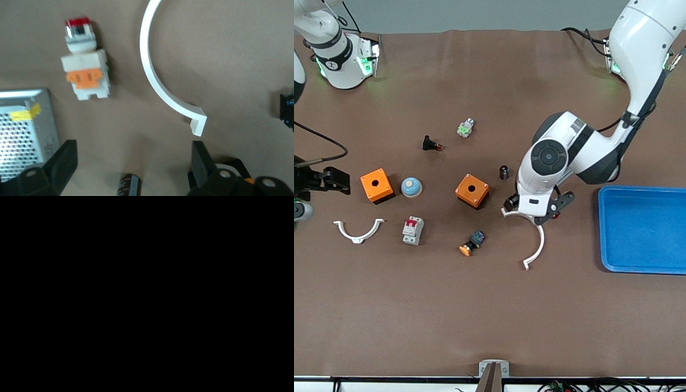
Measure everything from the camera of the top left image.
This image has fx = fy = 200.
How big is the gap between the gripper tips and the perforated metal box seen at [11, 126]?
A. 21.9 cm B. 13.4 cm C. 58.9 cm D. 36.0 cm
B
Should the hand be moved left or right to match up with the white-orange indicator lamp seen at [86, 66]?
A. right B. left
B
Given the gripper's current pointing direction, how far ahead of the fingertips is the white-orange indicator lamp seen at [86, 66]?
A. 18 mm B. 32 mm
B
